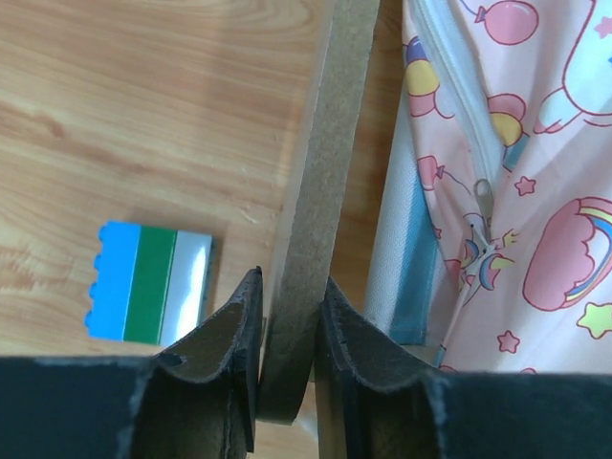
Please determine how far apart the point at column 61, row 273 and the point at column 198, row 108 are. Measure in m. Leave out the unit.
0.131
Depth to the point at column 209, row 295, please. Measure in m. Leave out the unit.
0.254
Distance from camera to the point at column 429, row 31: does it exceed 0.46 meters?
nope
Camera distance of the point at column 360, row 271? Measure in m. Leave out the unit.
0.265
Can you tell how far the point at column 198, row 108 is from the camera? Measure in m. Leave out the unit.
0.259
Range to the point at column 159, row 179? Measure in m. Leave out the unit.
0.254
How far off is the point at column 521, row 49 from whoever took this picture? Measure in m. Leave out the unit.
0.219
